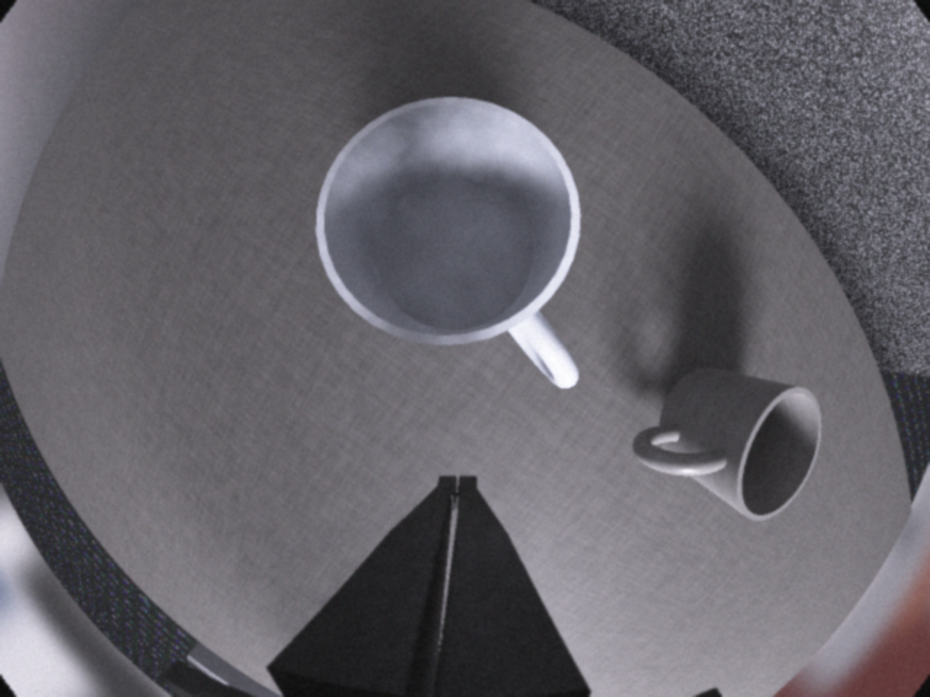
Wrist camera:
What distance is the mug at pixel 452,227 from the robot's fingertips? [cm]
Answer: around 12.7 centimeters
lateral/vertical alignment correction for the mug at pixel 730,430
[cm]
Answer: right 12.4 centimeters, then up 1.9 centimeters
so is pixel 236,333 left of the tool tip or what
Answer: yes
